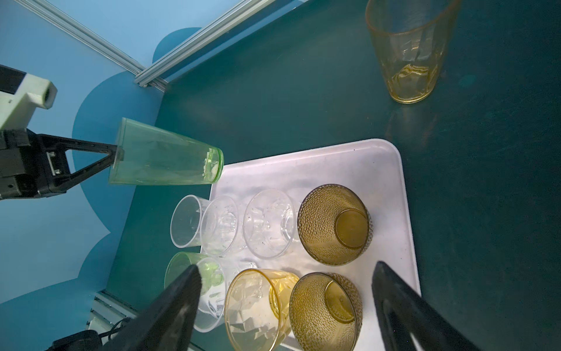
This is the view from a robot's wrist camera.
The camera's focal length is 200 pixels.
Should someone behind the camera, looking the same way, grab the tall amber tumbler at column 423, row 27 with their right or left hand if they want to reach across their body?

Left.

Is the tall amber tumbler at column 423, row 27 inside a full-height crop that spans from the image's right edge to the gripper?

Yes.

